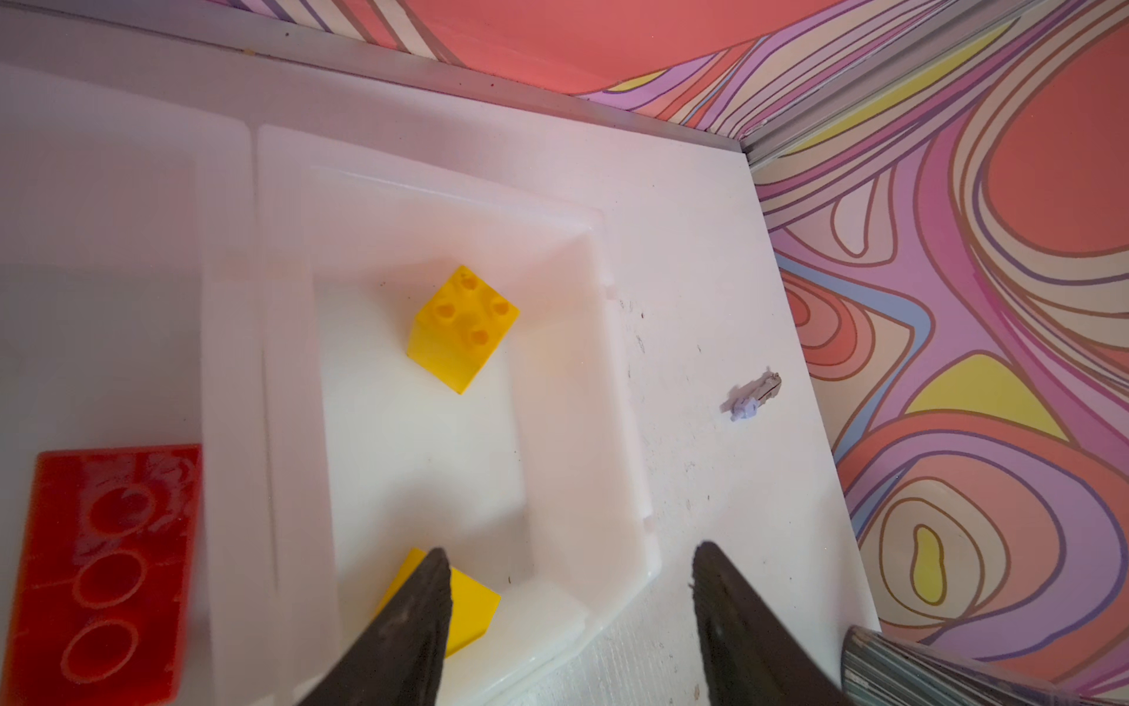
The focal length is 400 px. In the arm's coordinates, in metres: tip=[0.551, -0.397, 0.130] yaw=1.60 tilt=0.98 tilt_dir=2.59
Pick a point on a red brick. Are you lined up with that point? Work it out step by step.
Red brick: at (104, 568)
Where the gripper would land if lowered vertically: (418, 529)
Offset right in the picture: about -0.089 m
Offset up in the picture: about -0.001 m
Picture right, in the arm's axes = (cos(yaw), sin(yaw)) = (cos(1.60), sin(1.60)) = (-0.029, 1.000)
Picture up, in the arm's axes = (-sin(yaw), cos(yaw)) = (-1.000, -0.029)
Move = offset right * picture right + offset up * picture up = -0.089 * (-0.029, 1.000) + (-0.001) * (-1.000, -0.029) = (0.004, -0.089) m
New position = tip + move = (0.551, -0.397) + (0.004, -0.089) = (0.555, -0.486) m
Distance to move = sqrt(0.004^2 + (-0.089)^2) = 0.089 m
Lined up (within 0.02 m)? 0.089 >= 0.02, so no
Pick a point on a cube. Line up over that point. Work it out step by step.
Cube: at (461, 327)
Where the gripper would land if lowered vertically: (418, 529)
Offset right in the picture: about -0.003 m
Offset up in the picture: about 0.076 m
Picture right, in the arm's axes = (cos(yaw), sin(yaw)) = (cos(1.60), sin(1.60)) = (-0.029, 1.000)
Picture up, in the arm's axes = (-sin(yaw), cos(yaw)) = (-1.000, -0.029)
Move = offset right * picture right + offset up * picture up = -0.003 * (-0.029, 1.000) + 0.076 * (-1.000, -0.029) = (-0.076, -0.005) m
New position = tip + move = (0.551, -0.397) + (-0.076, -0.005) = (0.475, -0.402) m
Distance to move = sqrt((-0.076)^2 + (-0.005)^2) = 0.076 m
Lined up to begin with (within 0.02 m)? 0.076 >= 0.02, so no
